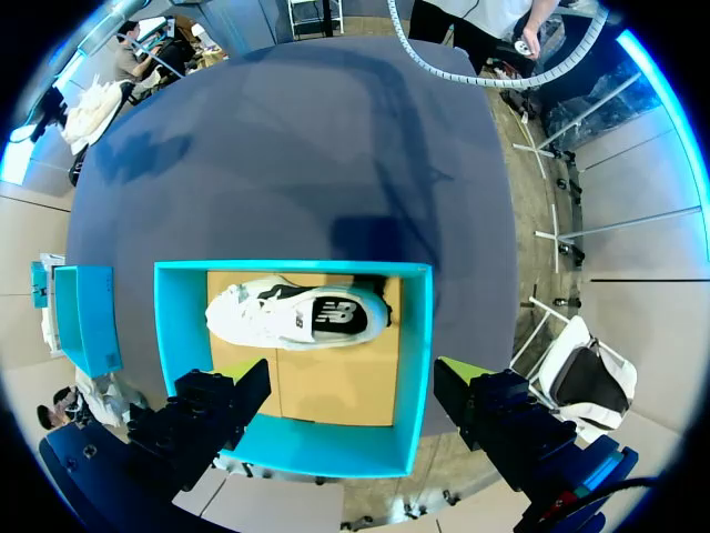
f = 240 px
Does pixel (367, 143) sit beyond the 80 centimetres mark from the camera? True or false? false
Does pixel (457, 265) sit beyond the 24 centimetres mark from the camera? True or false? true
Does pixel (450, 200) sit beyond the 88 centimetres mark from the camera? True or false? false
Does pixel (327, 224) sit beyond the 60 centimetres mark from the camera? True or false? false
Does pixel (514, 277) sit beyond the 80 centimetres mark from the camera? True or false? false
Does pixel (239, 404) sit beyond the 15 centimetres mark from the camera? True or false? false
